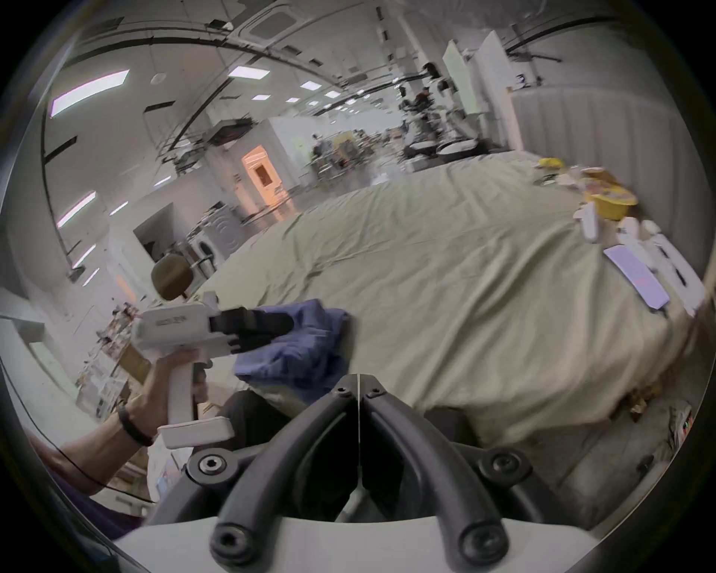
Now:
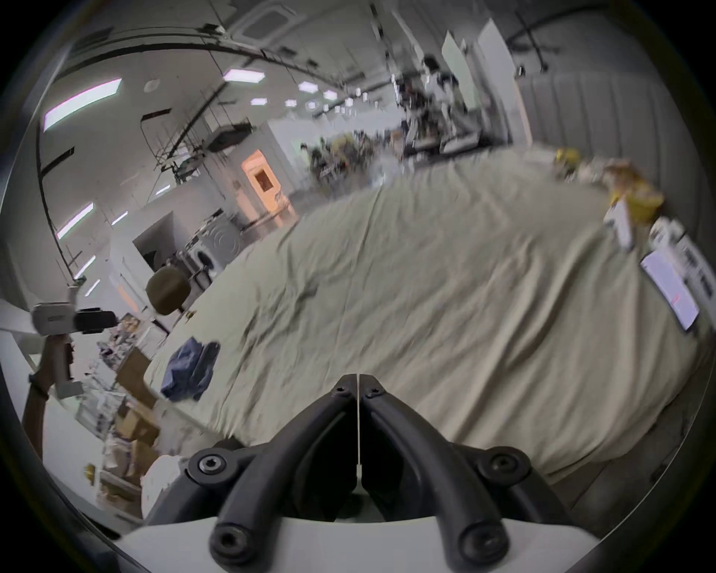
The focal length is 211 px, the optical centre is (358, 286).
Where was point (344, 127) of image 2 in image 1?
[344, 125]
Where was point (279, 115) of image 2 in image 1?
[281, 112]
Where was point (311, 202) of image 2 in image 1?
[310, 197]
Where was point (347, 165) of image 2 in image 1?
[347, 162]
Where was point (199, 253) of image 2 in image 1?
[201, 243]
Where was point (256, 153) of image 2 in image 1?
[258, 148]
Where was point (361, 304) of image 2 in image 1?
[360, 279]
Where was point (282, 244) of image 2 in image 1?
[287, 233]
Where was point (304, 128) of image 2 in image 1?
[305, 125]
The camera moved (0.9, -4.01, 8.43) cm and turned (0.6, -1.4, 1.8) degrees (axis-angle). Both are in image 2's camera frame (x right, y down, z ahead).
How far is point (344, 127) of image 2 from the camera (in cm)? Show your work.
In image 1: (344, 125)
Lens distortion: too large to triangulate
Estimated depth ≈ 567.5 cm
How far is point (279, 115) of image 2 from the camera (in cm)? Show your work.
In image 1: (281, 112)
Lens distortion: too large to triangulate
Estimated depth ≈ 544.2 cm
